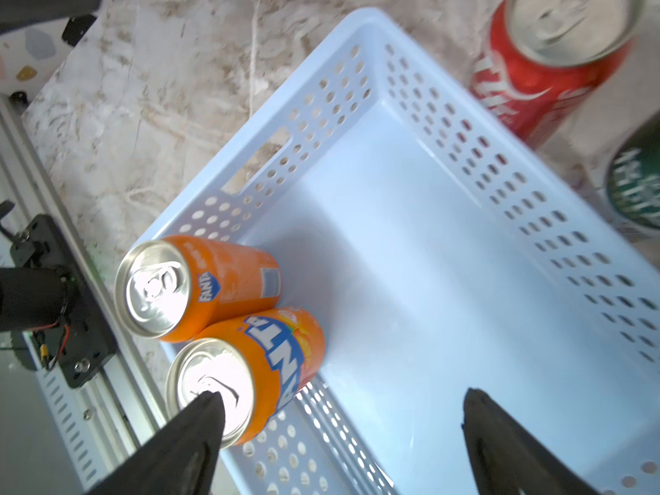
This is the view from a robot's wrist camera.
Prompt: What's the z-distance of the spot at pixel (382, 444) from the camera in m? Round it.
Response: That's 0.23 metres.

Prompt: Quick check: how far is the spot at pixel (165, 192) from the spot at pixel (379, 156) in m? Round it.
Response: About 0.24 metres apart.

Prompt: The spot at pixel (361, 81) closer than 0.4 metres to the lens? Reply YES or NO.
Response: YES

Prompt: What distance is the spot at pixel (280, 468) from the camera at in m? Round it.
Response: It's roughly 0.20 metres from the lens.

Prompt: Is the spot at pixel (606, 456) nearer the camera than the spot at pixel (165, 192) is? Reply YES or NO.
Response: YES

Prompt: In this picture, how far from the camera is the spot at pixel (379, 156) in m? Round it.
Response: Somewhere near 0.25 metres.

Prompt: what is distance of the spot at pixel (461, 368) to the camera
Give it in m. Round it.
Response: I'd say 0.22 metres.

